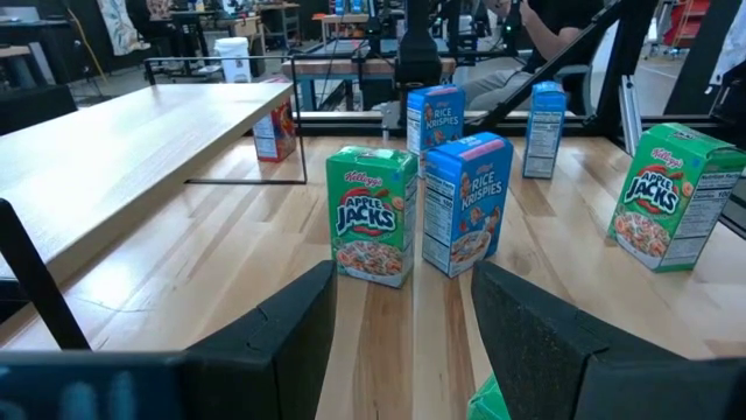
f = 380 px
From the end effector fingertips to the green cereal box seen at (688, 165) it is 0.34 m.
